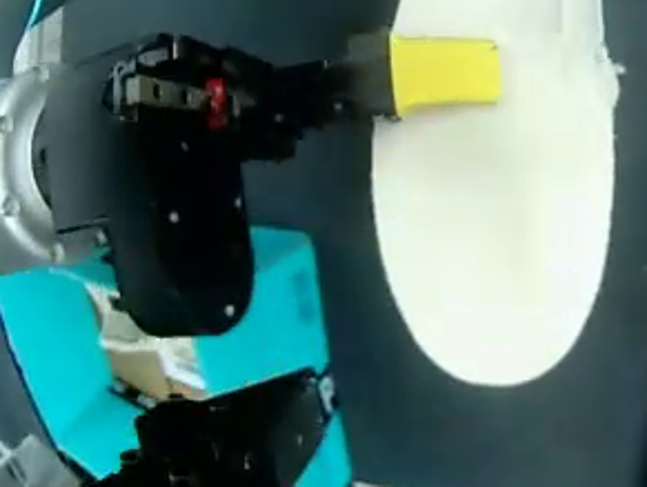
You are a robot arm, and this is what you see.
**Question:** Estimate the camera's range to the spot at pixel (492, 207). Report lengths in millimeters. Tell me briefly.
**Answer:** 148 millimetres, roughly.

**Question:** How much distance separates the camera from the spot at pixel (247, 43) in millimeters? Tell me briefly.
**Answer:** Close to 385 millimetres.

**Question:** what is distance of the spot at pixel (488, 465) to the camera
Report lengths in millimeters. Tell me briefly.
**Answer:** The camera is 405 millimetres from the spot at pixel (488, 465).

